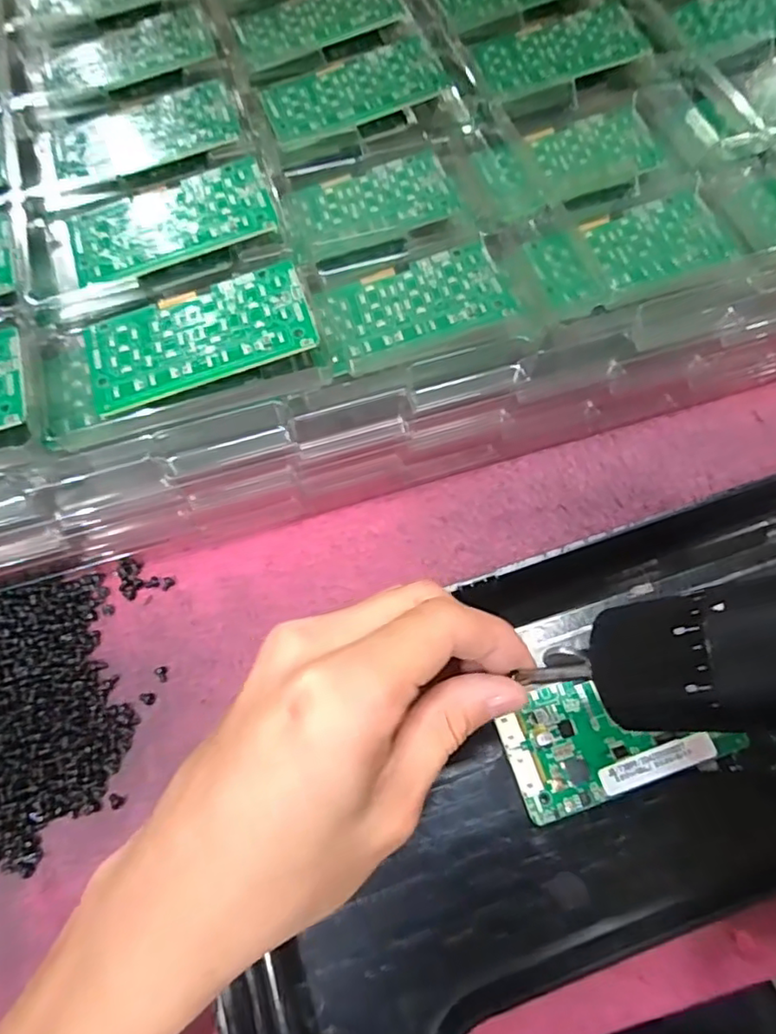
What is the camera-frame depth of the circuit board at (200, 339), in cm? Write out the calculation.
Edge pixels: (88, 376), (307, 301)
True size parallel to the image plane ≈ 9.8 cm
Size in pixels = √((307 - 88)² + (376 - 301)²) = 231 px
Focal length ≈ 600 px
Depth = focal length × true size / size in pixels = 600 × 9.8 / 231 = 25.5 cm
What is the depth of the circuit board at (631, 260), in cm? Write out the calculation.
Edge pixels: (542, 283), (720, 226)
True size parallel to the image plane ≈ 9.0 cm
Size in pixels = √((720 - 542)² + (283 - 226)²) = 187 px
Depth = focal length × true size / size in pixels = 600 × 9.0 / 187 = 28.9 cm
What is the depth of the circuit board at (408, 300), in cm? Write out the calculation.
Edge pixels: (327, 340), (504, 277)
True size parallel to the image plane ≈ 8.6 cm
Size in pixels = √((504 - 327)² + (340 - 277)²) = 188 px
Depth = focal length × true size / size in pixels = 600 × 8.6 / 188 = 27.4 cm
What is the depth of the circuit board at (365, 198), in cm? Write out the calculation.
Edge pixels: (300, 228), (449, 180)
True size parallel to the image plane ≈ 8.0 cm
Size in pixels = √((449 - 300)² + (228 - 180)²) = 157 px
Depth = focal length × true size / size in pixels = 600 × 8.0 / 157 = 30.6 cm
